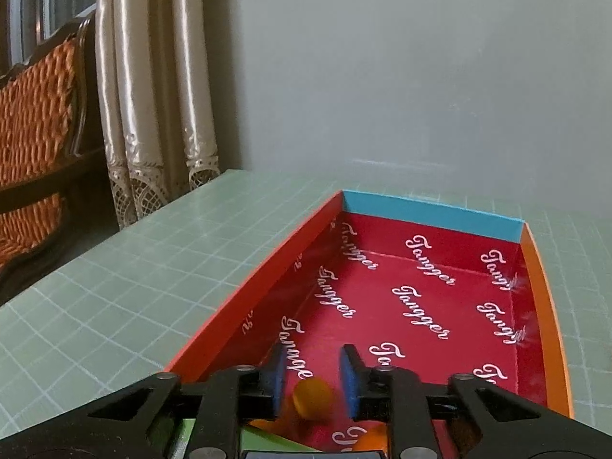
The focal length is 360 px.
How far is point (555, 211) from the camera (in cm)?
43.7
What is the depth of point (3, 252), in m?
0.758
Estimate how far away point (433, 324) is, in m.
0.249
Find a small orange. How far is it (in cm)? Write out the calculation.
Position in the image: (312, 395)
Edge pixels: (292, 399), (333, 399)
Size in the image = 333 - 292 = 41 px
Actual size: about 2.2 cm
Depth = focal length * actual size / size in the image = 360 * 2.2 / 41 = 19.3 cm
